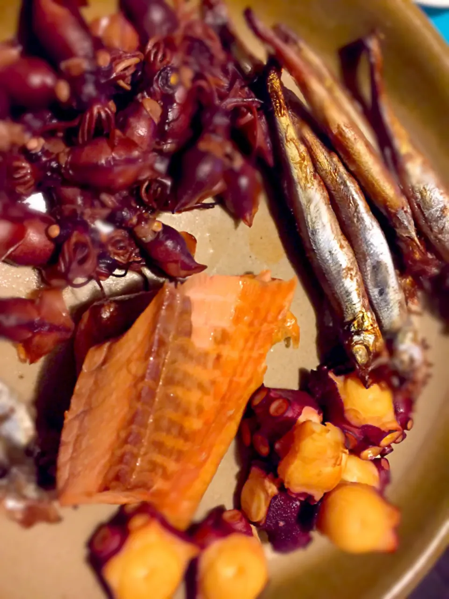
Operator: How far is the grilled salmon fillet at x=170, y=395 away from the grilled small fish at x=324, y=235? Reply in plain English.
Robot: 72mm
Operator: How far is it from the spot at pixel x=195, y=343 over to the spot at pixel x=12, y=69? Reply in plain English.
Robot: About 92mm.
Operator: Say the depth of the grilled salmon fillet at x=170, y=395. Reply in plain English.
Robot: 186mm or so.
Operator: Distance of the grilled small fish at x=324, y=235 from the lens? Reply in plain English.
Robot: Looks like 212mm.
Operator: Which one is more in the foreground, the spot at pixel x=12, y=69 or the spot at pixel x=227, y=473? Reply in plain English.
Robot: The spot at pixel x=12, y=69, I think.
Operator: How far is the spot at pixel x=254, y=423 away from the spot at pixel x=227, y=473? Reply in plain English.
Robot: Around 20mm, point to point.
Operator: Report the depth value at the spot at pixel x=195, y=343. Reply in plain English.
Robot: About 189mm.
